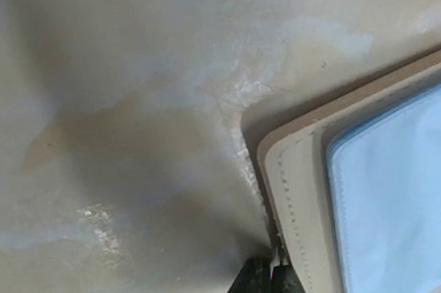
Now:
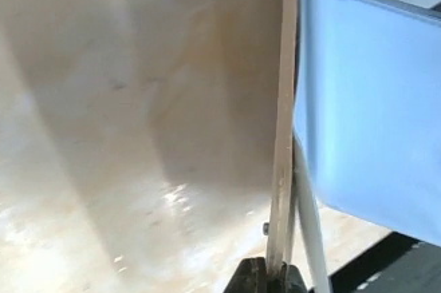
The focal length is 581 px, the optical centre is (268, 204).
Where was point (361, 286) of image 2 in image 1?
out of view
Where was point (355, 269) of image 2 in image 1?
out of view
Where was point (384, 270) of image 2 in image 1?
out of view
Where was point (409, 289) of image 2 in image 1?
out of view
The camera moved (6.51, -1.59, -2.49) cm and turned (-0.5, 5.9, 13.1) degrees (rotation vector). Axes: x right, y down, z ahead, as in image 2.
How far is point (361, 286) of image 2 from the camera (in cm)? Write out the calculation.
Same point in image 1: out of view, so can't triangulate
Estimated depth ≈ 35.4 cm
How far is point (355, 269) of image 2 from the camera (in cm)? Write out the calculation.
Same point in image 1: out of view, so can't triangulate
Estimated depth ≈ 33.7 cm
